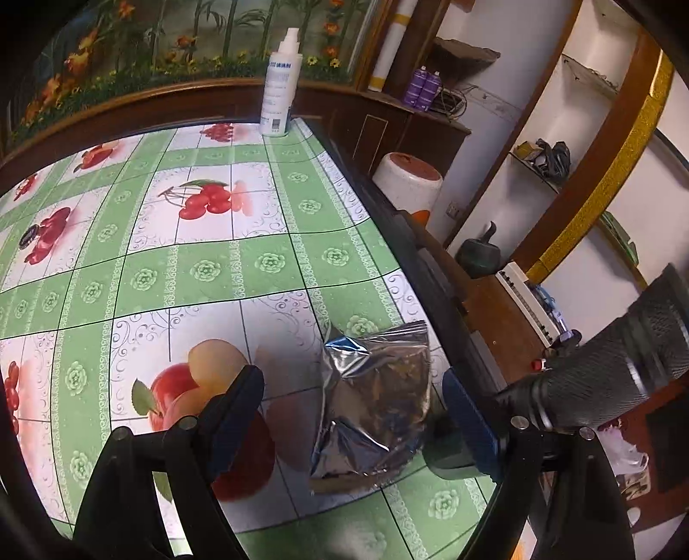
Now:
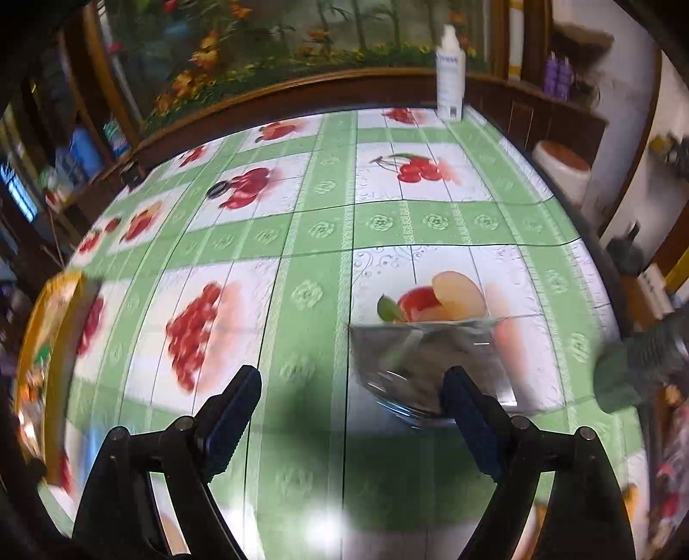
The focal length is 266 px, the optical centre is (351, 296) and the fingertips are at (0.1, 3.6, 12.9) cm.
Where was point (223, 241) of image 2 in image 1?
[21, 308]
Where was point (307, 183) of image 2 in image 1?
[94, 228]
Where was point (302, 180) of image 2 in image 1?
[91, 224]
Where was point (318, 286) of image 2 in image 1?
[84, 368]
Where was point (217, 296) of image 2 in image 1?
[17, 379]
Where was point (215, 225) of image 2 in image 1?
[18, 285]
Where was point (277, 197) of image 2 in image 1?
[66, 248]
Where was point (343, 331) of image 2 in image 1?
[106, 423]
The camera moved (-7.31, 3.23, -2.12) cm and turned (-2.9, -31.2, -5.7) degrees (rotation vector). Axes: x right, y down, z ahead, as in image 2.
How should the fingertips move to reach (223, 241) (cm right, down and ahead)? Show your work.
In image 1: (21, 308)
Lens distortion: noticeable, but triangulation still works here
With the camera's turn undone = (21, 308) rotated by (2.9, 31.2, 5.7) degrees = (255, 276)
Shift in y = 276 - 241 = 35 px
Pixels from centre = 276 - 296 = -20 px
Depth = (focal length * move down - pixels from centre * move ahead) / shift = (266 * 3.23 - (-20) * (-2.12)) / 35 = (859.18 - 42.4) / 35 = 816.78 / 35 = 23.3 cm
Right of the camera ≈ -12.4 cm
Down from the camera ≈ -5.4 cm
From the fingertips = (right, down, depth) - fingertips = (-12.4, -5.4, 23.3) - (0.1, 3.6, 12.9) = (-12.5, -9.0, 10.4) cm
Is that point where the fingertips would close? no
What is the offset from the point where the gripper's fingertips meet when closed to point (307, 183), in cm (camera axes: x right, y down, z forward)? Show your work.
In image 1: (94, 228)
Lens distortion: too large to triangulate
Depth ≈ 27.4 cm
Right of the camera ≈ -4.9 cm
Down from the camera ≈ -12.6 cm
From the fingertips = (right, down, depth) - fingertips = (-4.9, -12.6, 27.4) - (0.1, 3.6, 12.9) = (-5.0, -16.2, 14.5) cm
Is that point where the fingertips would close? no
